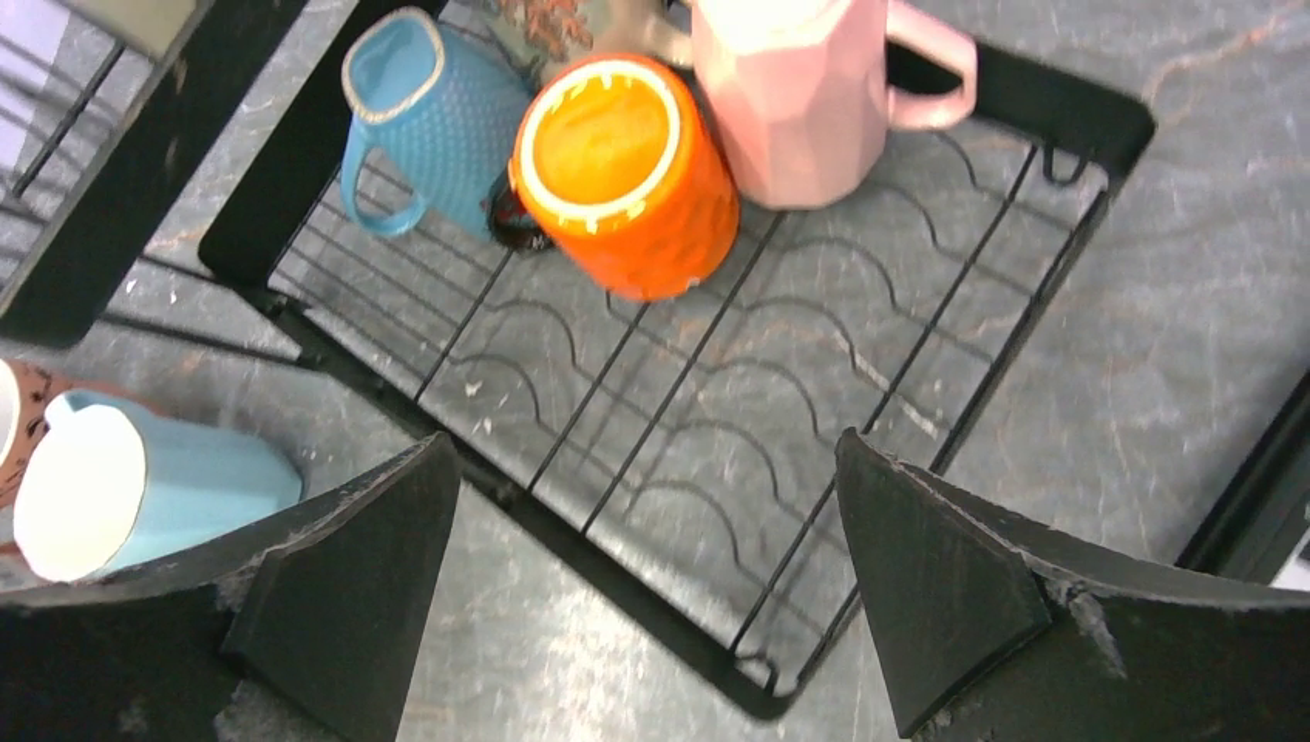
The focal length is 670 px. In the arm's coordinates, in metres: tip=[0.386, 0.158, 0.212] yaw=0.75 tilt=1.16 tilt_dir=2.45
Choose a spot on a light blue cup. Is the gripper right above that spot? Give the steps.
Light blue cup: pixel (439, 99)
Spot straight below the gripper: (760, 501)
Offset right in the picture ~ -0.116 m
Offset up in the picture ~ 0.165 m
Picture right, in the arm's axes = (cos(yaw), sin(yaw)) = (cos(0.75), sin(0.75)) = (0.732, 0.682)
Picture up, in the arm's axes = (-sin(yaw), cos(yaw)) = (-0.682, 0.732)
Move = offset right * picture right + offset up * picture up = -0.116 * (0.732, 0.682) + 0.165 * (-0.682, 0.732) = (-0.197, 0.042) m
Goal = tip + move = (0.386, 0.158) + (-0.197, 0.042) = (0.189, 0.200) m
Length of the move = sqrt((-0.197)**2 + 0.042**2) = 0.201 m
Lined up (within 0.02 m)? 0.201 >= 0.02, so no
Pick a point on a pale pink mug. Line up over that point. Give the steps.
Pale pink mug: pixel (807, 107)
Spot straight below the gripper: (760, 501)
Offset right in the picture ~ 0.037 m
Offset up in the picture ~ 0.142 m
Picture right, in the arm's axes = (cos(yaw), sin(yaw)) = (cos(0.75), sin(0.75)) = (0.732, 0.682)
Picture up, in the arm's axes = (-sin(yaw), cos(yaw)) = (-0.682, 0.732)
Move = offset right * picture right + offset up * picture up = 0.037 * (0.732, 0.682) + 0.142 * (-0.682, 0.732) = (-0.070, 0.129) m
Goal = tip + move = (0.386, 0.158) + (-0.070, 0.129) = (0.316, 0.287) m
Length of the move = sqrt((-0.070)**2 + 0.129**2) = 0.147 m
Already lined up (within 0.02 m)? 0.147 >= 0.02, so no
